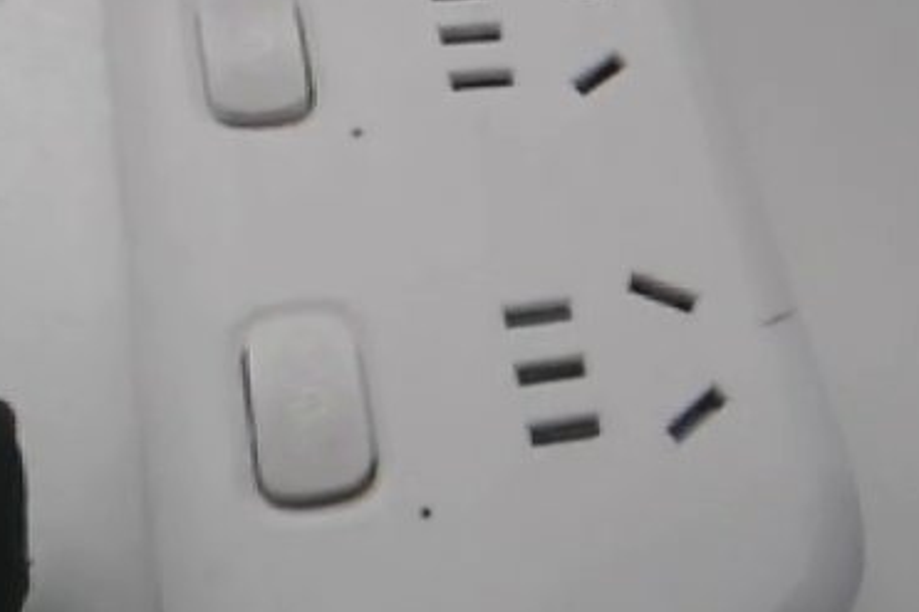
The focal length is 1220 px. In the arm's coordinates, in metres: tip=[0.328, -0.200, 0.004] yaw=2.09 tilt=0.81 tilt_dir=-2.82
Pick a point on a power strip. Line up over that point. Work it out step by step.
Power strip: pixel (501, 481)
Where the gripper would land: (532, 535)
Error right in the image ≈ -0.003 m
Error up in the image ≈ 0.004 m
Image right, in the arm's axes = (cos(yaw), sin(yaw)) = (cos(2.09), sin(2.09)) = (-0.496, 0.868)
Image up, in the arm's axes = (-sin(yaw), cos(yaw)) = (-0.868, -0.496)
Move = error right · image right + error up · image up = -0.003 · (-0.496, 0.868) + 0.004 · (-0.868, -0.496) = (-0.002, -0.005) m
Goal = tip + move = (0.328, -0.200) + (-0.002, -0.005) = (0.326, -0.205) m
Length of the move = √((-0.002)² + (-0.005)²) = 0.005 m
Lined up before the move (within 0.02 m)? 0.005 < 0.02, so yes
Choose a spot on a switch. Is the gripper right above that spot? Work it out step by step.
Switch: pixel (313, 444)
Where the gripper would land: (532, 535)
Error right in the image ≈ -0.022 m
Error up in the image ≈ 0.007 m
Image right, in the arm's axes = (cos(yaw), sin(yaw)) = (cos(2.09), sin(2.09)) = (-0.496, 0.868)
Image up, in the arm's axes = (-sin(yaw), cos(yaw)) = (-0.868, -0.496)
Move = error right · image right + error up · image up = -0.022 · (-0.496, 0.868) + 0.007 · (-0.868, -0.496) = (0.005, -0.023) m
Goal = tip + move = (0.328, -0.200) + (0.005, -0.023) = (0.333, -0.223) m
Length of the move = √(0.005² + (-0.023)²) = 0.024 m
Lined up (within 0.02 m)? 0.024 ≥ 0.02, so no
